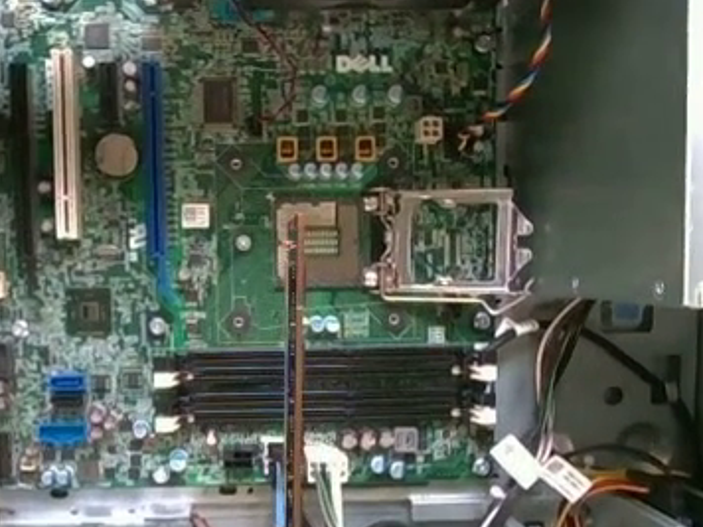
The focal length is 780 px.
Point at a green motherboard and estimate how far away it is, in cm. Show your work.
Position in the image: (226, 121)
Endpoints: (236, 7), (242, 485)
Apparent size = sqrt((242 - 236)^2 + (485 - 7)^2) = 478 px
Actual size ≈ 22.8 cm
Distance = focal length * actual size / apparent size = 780 * 22.8 / 478 = 37.2 cm
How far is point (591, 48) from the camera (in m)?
0.291
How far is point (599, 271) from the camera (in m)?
0.290
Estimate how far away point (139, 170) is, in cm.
37.0
